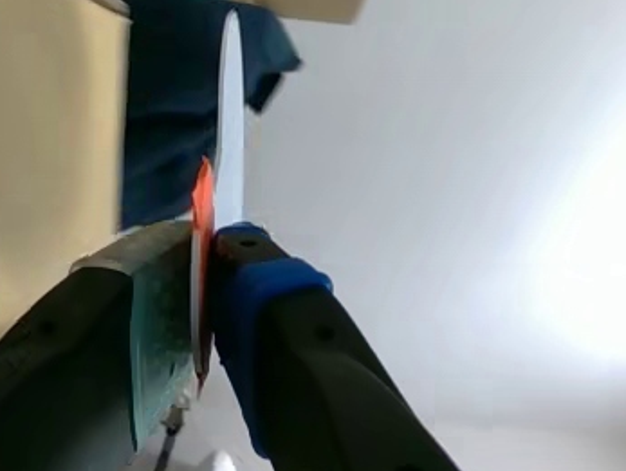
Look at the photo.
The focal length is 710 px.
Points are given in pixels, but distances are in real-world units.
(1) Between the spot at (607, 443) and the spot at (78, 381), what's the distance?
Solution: 2.74 metres.
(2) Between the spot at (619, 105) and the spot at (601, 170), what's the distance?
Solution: 0.18 metres.
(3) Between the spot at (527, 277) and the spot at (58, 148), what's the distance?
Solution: 1.66 metres.
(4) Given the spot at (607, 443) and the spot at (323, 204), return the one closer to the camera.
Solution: The spot at (323, 204).
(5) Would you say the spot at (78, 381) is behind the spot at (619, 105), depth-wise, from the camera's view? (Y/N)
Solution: N.
